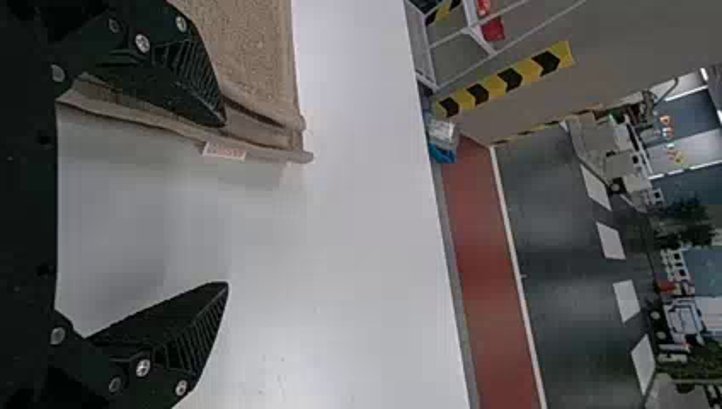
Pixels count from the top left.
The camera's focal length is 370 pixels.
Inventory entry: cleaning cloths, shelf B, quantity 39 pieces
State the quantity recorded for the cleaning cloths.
The recorded quantity is 39 pieces.
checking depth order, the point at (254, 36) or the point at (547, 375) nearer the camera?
the point at (254, 36)
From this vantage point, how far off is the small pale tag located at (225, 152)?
roughly 0.8 ft
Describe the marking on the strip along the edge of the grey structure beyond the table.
It has alternating black and yellow diagonal hazard stripes.
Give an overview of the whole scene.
A black gripper is over a white tabletop, with a folded brown cloth beside one of its fingers. Beyond the table is a large indoor space with a red strip and dark grey flooring, and assorted equipment and plants in the background. The view is turned sideways.
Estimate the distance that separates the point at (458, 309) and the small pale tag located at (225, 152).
roughly 6.5 ft
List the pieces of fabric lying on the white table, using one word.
Towel
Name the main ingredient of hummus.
Chickpeas
